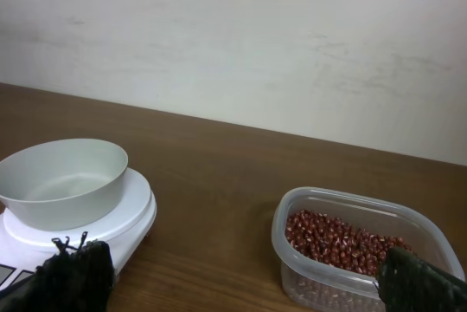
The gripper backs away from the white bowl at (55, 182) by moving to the right.
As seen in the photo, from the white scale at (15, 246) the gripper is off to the right.
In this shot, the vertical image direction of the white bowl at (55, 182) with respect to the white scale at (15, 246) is up.
